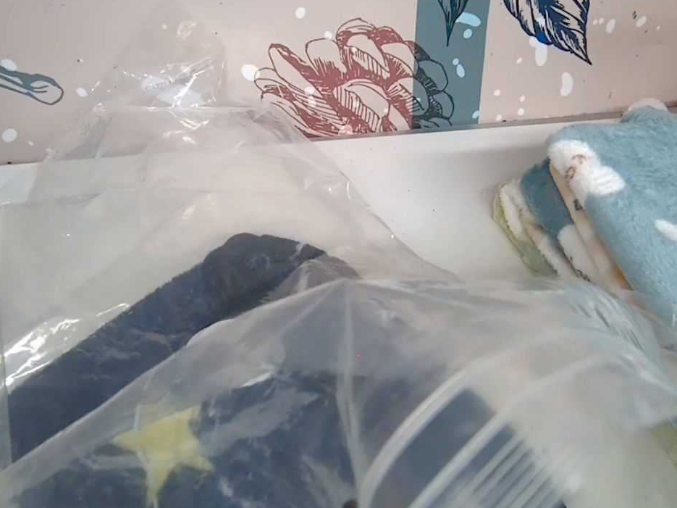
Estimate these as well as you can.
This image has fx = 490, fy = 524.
<question>Is the point at (638, 2) farther from the camera than the point at (576, 240), or is it the other way around?</question>
<answer>the point at (638, 2)</answer>
<question>Determine whether the point at (560, 187) is positioned farther from the camera than the point at (211, 22).</question>
<answer>no</answer>
<question>Give the depth of the point at (282, 79) relative to the camera. Round it. Say it as you would aloud.</question>
<answer>twenty-two inches</answer>
<question>the point at (400, 40) further than 10 inches from cam</question>
<answer>yes</answer>
<question>Determine whether the point at (447, 1) is located at a distance greater than 8.5 inches from the camera.</question>
<answer>yes</answer>
